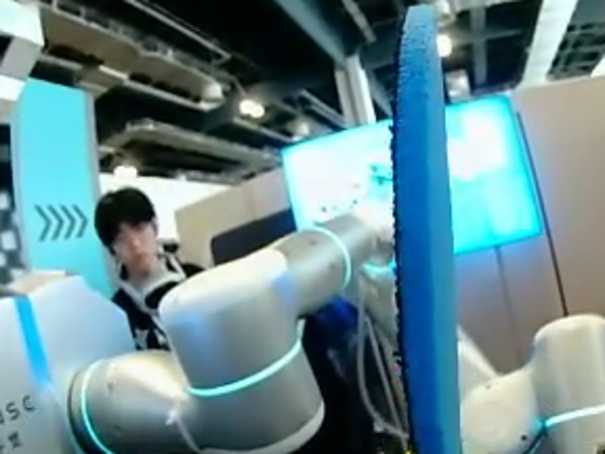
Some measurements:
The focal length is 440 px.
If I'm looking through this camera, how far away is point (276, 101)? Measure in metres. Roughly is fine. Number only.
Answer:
5.7
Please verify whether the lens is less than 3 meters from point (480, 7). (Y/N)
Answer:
N.
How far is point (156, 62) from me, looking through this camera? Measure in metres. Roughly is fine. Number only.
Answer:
4.4
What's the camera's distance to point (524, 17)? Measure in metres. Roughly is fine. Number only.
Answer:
4.9
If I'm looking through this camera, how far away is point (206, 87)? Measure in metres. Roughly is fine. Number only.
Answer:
5.3
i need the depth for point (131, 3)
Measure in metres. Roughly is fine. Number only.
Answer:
3.6
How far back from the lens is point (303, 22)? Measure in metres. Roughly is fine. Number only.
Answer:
4.4
